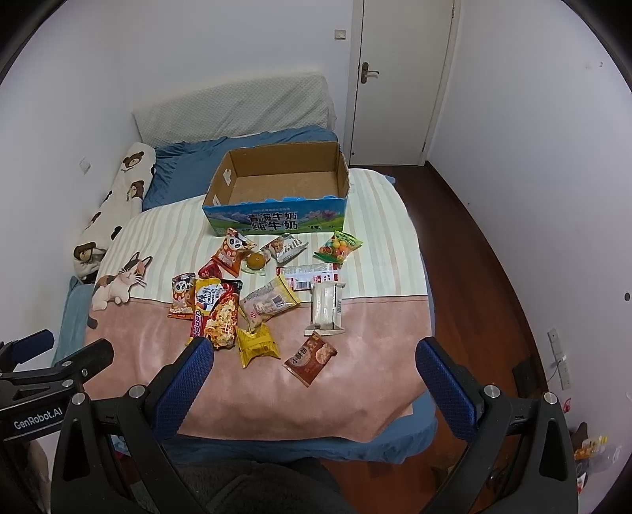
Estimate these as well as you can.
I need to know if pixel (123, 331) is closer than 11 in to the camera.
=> No.
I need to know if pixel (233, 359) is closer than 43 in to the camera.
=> Yes.
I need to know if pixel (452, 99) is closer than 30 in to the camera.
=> No.
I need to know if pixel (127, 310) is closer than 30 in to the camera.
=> Yes.
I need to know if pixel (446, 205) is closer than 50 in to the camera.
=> No.
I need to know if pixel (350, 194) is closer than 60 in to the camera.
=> Yes.
